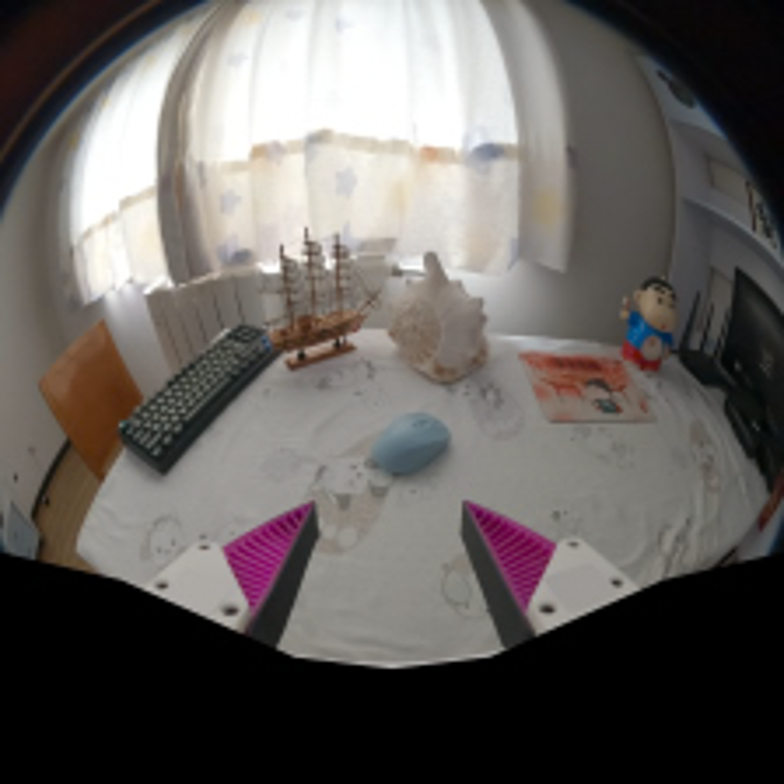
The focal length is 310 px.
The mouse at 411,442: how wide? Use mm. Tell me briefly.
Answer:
The mouse at 411,442 measures 83 millimetres across.
